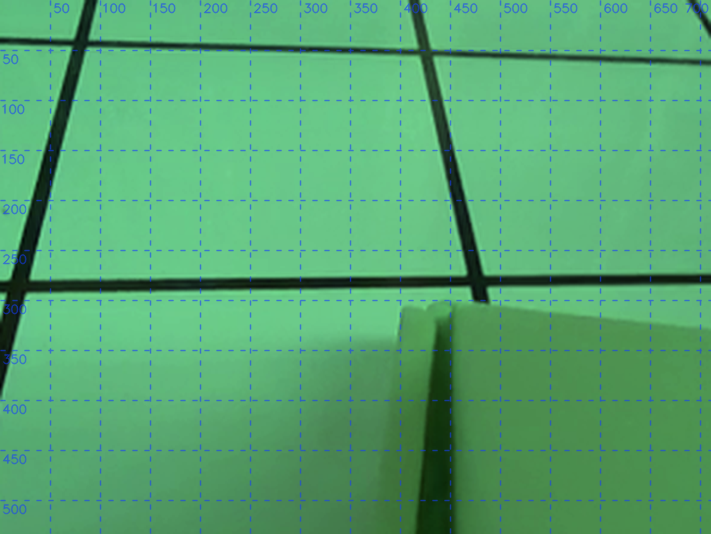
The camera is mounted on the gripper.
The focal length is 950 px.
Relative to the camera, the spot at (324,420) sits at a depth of 18.6 cm.
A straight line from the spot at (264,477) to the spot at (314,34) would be 16.1 cm long.
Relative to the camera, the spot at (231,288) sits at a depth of 21.1 cm.
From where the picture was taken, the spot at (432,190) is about 24.1 cm away.
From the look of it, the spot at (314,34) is 29.3 cm from the camera.
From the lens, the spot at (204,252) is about 21.9 cm away.
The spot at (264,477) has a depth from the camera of 17.5 cm.
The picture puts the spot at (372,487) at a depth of 17.5 cm.
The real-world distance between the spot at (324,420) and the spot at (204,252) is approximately 5.5 cm.
